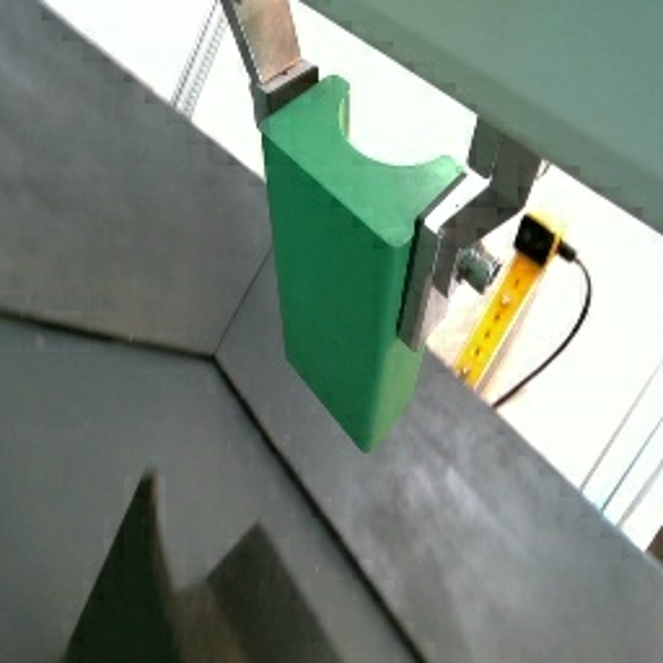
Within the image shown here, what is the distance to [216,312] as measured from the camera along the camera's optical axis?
476 mm

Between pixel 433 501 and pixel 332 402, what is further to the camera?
pixel 433 501

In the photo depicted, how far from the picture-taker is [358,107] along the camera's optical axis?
27.09 inches

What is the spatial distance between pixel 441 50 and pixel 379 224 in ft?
0.138

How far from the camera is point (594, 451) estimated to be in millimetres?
460

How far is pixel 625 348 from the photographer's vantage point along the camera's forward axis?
0.459 m

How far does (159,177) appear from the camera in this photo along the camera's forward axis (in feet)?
1.389

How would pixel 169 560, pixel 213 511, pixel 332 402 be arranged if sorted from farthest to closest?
pixel 213 511
pixel 169 560
pixel 332 402

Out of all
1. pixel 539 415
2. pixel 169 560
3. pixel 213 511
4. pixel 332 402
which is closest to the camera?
pixel 332 402

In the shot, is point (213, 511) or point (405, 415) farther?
point (405, 415)

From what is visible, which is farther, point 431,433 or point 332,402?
point 431,433

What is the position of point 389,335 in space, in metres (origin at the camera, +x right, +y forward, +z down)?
(0.022, 0.132, 0.000)

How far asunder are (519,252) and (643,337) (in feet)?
0.494

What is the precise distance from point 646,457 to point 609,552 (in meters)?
0.109

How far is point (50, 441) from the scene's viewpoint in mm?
252

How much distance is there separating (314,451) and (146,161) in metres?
0.279

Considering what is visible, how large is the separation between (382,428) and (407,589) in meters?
0.213

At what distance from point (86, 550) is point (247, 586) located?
8.9cm

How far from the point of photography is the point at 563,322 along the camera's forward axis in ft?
1.634

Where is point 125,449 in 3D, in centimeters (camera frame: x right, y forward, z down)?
(-14.1, 28.8, 6.2)

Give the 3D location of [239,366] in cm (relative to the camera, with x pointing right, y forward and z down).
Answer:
(-9.6, 46.2, 2.7)

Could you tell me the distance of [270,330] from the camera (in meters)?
0.490

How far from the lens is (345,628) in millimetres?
299
